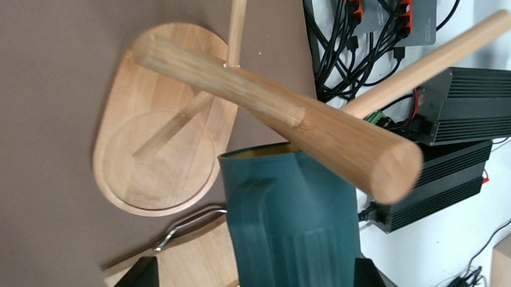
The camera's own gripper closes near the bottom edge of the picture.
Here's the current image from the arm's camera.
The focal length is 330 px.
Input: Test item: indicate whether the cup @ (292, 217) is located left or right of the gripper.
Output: Hmm, right.
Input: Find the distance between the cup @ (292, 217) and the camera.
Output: Roughly 6.3 inches from the viewpoint.
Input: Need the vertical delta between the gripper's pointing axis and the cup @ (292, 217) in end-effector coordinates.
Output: 1.2 inches up in the tool frame.
